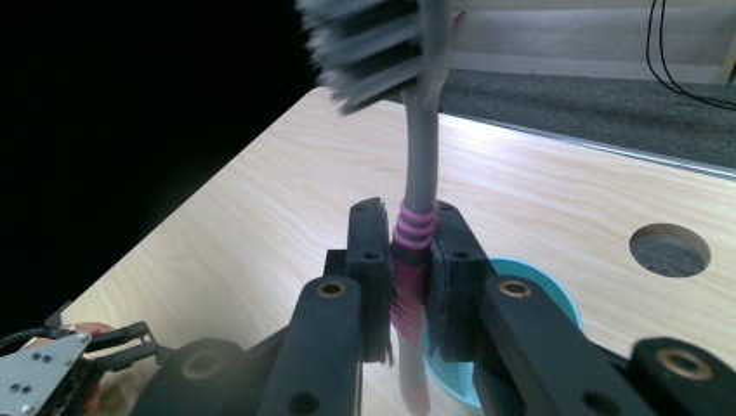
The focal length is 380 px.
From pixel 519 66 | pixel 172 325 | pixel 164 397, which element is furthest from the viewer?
pixel 519 66

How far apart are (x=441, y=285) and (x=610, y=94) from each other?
4.981ft

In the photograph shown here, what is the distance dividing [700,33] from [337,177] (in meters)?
1.473

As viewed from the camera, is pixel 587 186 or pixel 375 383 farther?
pixel 587 186

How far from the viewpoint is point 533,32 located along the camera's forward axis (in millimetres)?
1654

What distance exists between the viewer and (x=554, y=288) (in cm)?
20.8

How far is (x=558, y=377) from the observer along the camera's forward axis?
5.1cm

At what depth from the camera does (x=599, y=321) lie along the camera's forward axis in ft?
0.913

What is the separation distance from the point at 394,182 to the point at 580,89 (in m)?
1.241

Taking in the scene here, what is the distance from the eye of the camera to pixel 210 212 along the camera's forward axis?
1.776 feet

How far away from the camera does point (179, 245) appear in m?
0.519

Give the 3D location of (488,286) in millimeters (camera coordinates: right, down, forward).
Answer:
(23, 15, 72)

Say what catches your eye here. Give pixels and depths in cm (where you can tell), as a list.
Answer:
- toothbrush (420, 156): 7.8 cm
- mug (457, 377)

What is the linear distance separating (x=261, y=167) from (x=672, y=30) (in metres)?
1.524

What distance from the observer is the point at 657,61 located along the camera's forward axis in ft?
4.196

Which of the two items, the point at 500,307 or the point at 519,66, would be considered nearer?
the point at 500,307

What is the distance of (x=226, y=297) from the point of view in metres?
0.425

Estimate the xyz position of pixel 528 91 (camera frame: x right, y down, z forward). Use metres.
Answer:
(0.623, -0.451, 1.454)
